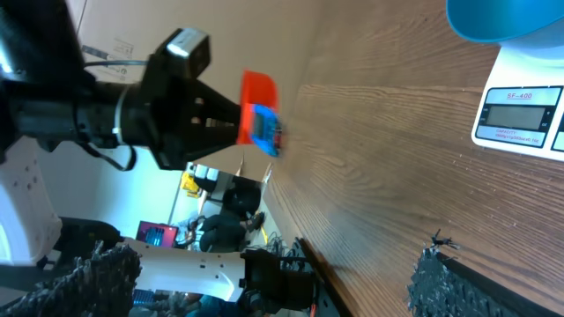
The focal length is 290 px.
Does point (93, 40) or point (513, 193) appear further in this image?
point (93, 40)

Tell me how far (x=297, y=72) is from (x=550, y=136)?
78.6 cm

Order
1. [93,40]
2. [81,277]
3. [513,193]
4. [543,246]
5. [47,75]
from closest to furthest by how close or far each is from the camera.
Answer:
[81,277] → [47,75] → [543,246] → [513,193] → [93,40]

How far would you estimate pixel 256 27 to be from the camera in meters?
0.891

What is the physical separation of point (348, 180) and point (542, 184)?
310 mm

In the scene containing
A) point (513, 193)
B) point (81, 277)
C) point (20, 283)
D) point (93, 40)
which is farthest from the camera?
point (93, 40)

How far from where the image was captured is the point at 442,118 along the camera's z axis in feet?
1.252

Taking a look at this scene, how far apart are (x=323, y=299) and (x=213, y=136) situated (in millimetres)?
365

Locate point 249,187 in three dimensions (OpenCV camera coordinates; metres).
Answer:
(-0.326, 0.328, 3.129)

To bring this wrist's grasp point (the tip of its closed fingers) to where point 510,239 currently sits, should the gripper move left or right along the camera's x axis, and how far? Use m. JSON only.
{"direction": "right", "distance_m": 0.221}

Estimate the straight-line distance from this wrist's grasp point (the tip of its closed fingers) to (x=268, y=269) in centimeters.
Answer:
40.5

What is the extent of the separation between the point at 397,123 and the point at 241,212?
2804mm

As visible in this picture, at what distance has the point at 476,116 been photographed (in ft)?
1.106

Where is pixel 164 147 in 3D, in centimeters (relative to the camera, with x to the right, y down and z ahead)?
(-10.0, -0.8, 24.7)

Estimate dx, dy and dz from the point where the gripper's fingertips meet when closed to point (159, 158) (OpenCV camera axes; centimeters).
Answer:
(-10.9, -3.4, 16.7)

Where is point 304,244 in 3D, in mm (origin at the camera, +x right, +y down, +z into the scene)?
(55, 195, 639)

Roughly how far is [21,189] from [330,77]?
0.664 m

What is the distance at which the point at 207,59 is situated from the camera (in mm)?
314

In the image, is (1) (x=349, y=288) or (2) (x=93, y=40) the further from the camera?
(2) (x=93, y=40)

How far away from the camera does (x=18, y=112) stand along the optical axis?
0.226 meters

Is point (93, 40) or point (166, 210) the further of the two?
point (166, 210)

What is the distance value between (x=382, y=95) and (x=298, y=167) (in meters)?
0.333

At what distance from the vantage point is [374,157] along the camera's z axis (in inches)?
19.51

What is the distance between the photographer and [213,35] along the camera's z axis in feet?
2.845

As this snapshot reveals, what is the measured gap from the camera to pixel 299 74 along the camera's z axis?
3.181ft

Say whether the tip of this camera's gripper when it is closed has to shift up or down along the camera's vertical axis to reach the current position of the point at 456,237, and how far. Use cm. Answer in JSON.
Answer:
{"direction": "down", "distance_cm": 5.6}

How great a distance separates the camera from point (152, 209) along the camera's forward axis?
2933 millimetres
